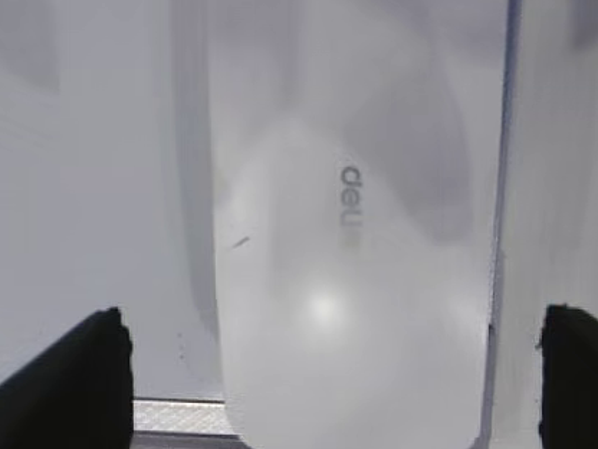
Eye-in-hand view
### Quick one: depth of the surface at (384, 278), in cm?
17.2

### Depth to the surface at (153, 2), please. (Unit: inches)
7.4

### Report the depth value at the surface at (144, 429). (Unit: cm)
22.4

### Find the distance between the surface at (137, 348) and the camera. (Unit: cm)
21.8

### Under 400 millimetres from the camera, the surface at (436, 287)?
Yes.

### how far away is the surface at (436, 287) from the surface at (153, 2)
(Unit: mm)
104

